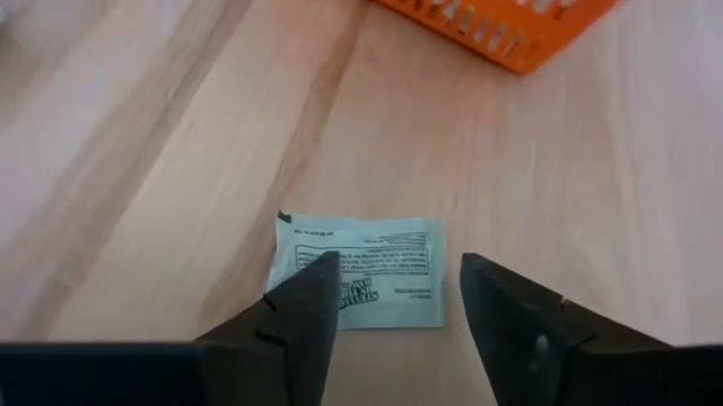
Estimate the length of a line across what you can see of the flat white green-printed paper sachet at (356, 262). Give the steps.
True size ≈ 3.1 cm
Edge pixels: (355, 329), (358, 219)
Size in the image = √((358 - 355)² + (329 - 219)²) = 110 px
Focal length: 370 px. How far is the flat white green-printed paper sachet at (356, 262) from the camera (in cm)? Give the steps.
Distance = focal length · true size / size in the image = 370 · 3.1 / 110 = 10.4 cm
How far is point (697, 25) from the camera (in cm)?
17.9
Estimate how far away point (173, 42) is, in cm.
12.2
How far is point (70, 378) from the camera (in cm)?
3.5
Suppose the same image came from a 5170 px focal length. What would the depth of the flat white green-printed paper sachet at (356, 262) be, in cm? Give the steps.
Distance = focal length · true size / size in the image = 5170 · 3.1 / 110 = 145.7 cm
